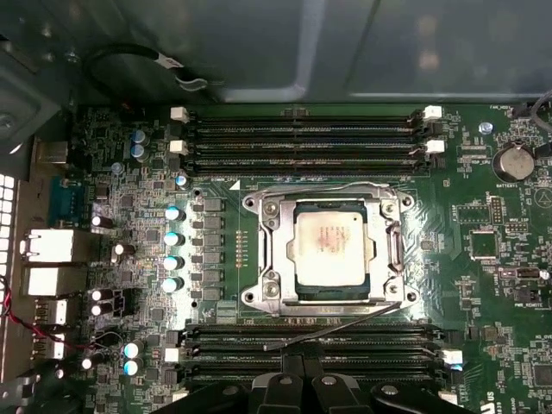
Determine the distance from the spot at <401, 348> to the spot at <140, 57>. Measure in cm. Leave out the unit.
20.7
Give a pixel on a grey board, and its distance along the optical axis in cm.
no grey board visible
